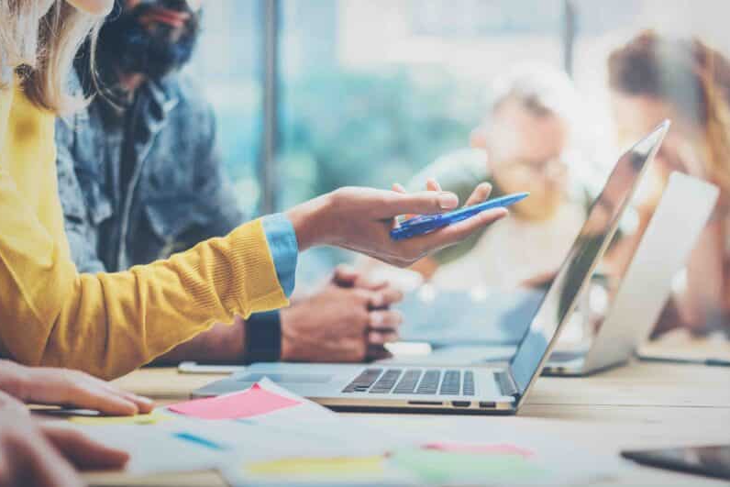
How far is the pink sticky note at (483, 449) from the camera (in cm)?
62.0
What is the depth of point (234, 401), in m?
0.793
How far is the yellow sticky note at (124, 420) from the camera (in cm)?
72.9
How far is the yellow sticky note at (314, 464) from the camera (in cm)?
55.8
